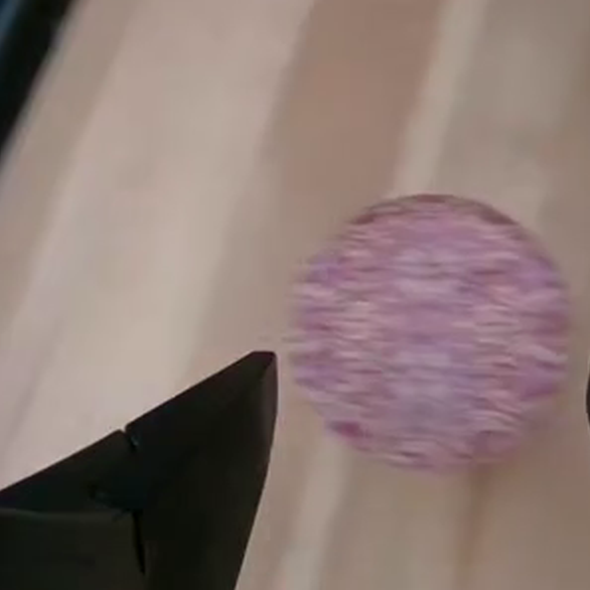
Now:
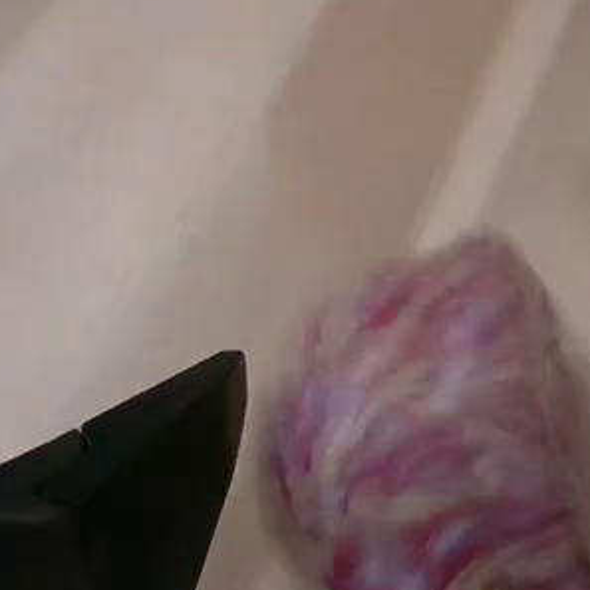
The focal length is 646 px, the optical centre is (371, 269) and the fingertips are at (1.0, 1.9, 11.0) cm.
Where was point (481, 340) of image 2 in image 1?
[443, 290]
